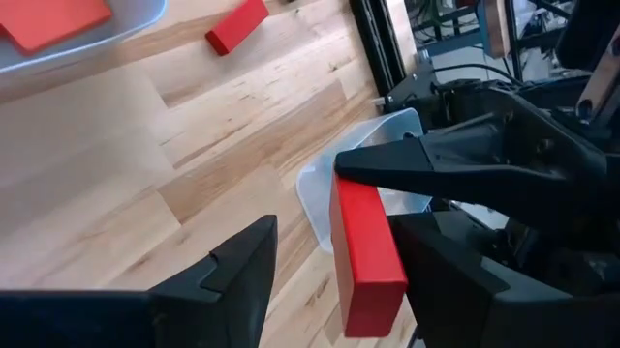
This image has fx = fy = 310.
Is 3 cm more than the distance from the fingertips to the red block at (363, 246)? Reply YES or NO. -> YES
